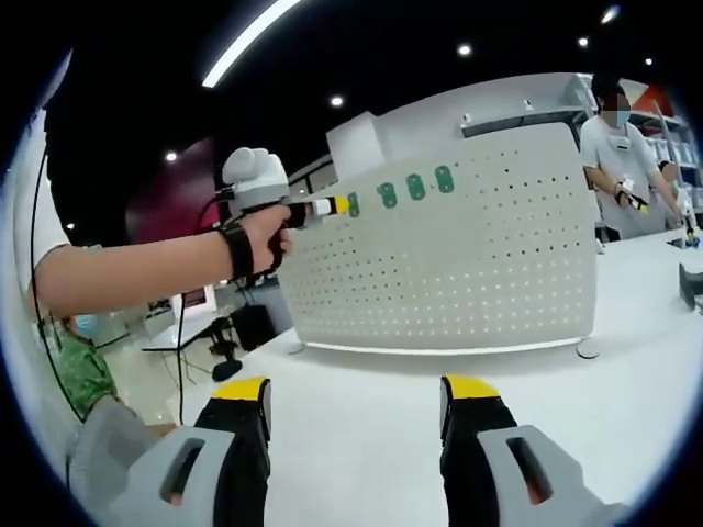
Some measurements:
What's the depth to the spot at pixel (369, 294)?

18.5 in from the camera.

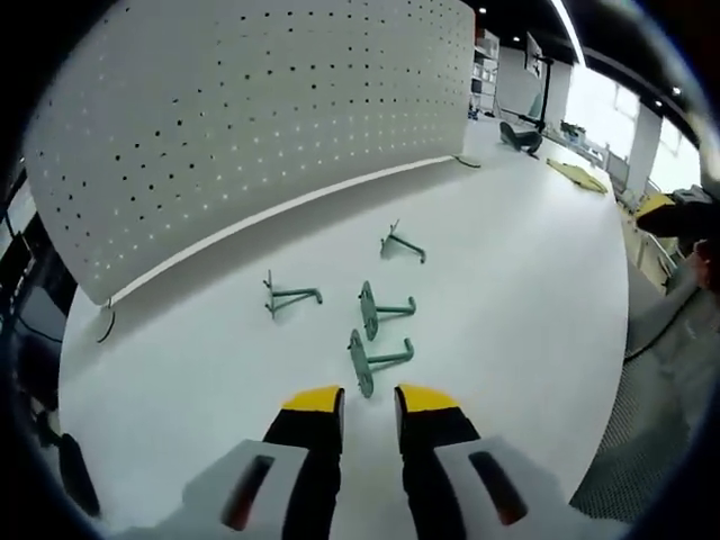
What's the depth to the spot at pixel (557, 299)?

7.3 in from the camera.

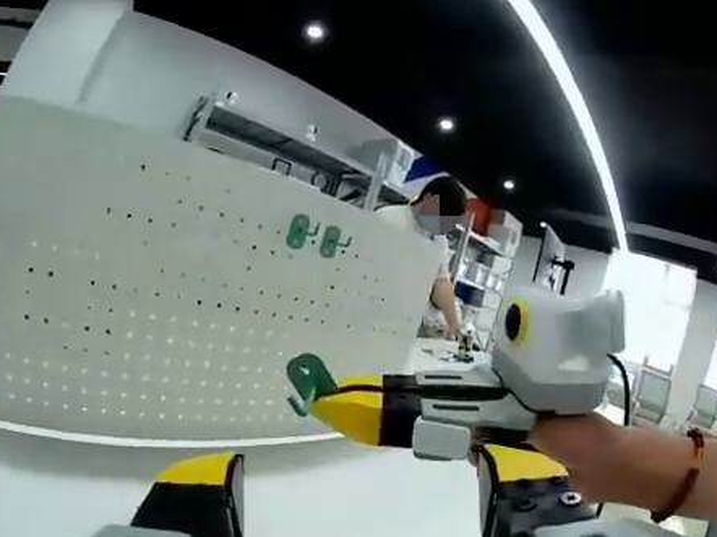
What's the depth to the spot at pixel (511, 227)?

192.6 in from the camera.

